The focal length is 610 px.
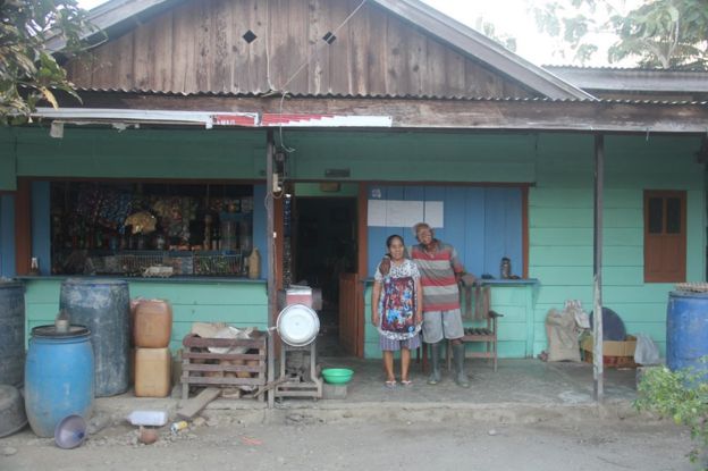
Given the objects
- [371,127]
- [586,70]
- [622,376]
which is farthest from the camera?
[586,70]

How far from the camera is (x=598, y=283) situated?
6109 millimetres

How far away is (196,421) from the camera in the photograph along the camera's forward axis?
18.7 ft

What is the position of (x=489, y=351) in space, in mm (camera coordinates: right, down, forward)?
(1711, 1460, 7758)

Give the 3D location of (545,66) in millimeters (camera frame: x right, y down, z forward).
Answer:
(2762, -2443, 8883)

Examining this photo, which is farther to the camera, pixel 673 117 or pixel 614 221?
pixel 614 221

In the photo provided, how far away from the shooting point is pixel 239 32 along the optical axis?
732 centimetres

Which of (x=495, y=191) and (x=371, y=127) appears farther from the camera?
(x=495, y=191)

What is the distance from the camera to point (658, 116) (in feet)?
19.1

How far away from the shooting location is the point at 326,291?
1171cm

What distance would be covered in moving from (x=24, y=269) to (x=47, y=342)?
287cm

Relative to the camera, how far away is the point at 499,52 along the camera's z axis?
23.0 feet

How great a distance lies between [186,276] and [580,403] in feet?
15.8

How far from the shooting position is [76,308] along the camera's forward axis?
5.93 m

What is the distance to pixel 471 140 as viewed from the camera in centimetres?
780

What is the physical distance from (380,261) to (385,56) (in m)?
2.46

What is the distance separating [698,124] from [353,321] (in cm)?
443

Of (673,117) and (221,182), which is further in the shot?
(221,182)

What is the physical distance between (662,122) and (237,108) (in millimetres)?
3988

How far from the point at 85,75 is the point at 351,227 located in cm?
455

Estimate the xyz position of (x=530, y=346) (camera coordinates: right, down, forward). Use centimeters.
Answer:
(228, 143, 793)

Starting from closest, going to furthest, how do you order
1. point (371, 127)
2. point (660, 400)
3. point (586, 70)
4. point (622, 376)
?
point (660, 400) < point (371, 127) < point (622, 376) < point (586, 70)

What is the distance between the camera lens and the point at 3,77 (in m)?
4.11
